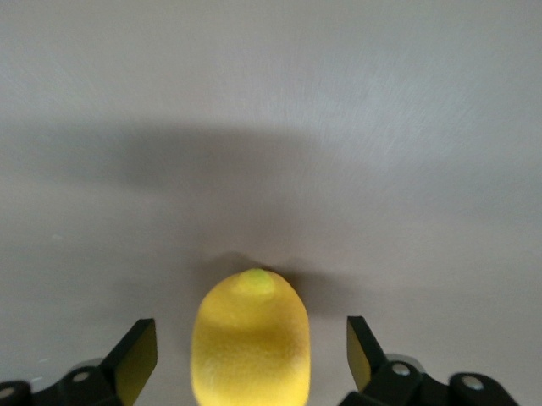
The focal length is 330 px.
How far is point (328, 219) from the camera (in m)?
0.183
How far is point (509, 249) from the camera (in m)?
0.185
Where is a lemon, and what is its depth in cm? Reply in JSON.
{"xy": [251, 342], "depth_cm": 13.6}
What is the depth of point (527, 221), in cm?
18.1
